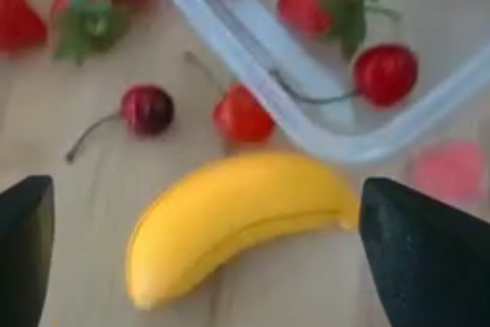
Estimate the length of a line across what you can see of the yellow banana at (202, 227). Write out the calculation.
Actual span ≈ 8.9 cm
Edges: (125, 258), (339, 173)
Span in the image = sqrt((339 - 125)^2 + (258 - 173)^2) = 230 px
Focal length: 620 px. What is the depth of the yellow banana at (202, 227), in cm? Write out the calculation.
Depth = focal length * actual span / span in the image = 620 * 8.9 / 230 = 24.0 cm
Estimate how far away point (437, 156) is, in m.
0.235
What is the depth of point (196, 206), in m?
0.233
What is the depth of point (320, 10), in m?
0.249
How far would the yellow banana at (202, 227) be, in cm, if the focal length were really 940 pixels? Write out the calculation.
Depth = focal length * actual span / span in the image = 940 * 8.9 / 230 = 36.4 cm
